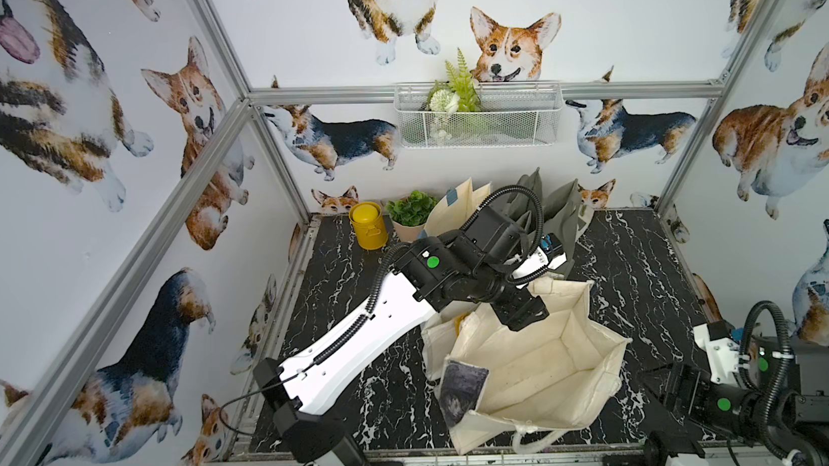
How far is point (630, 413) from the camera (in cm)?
84.0
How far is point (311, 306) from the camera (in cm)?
101.9
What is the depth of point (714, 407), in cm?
48.1
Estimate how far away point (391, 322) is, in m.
0.43
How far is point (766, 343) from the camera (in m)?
0.43
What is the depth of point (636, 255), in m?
1.14
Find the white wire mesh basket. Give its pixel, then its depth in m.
(471, 118), 0.868 m
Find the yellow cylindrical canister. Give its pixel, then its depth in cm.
(370, 229), 108.1 cm
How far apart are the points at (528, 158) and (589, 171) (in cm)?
20.7
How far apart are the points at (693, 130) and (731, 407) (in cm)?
84.8
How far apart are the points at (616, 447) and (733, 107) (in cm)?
87.3
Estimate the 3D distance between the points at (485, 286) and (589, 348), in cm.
36.6
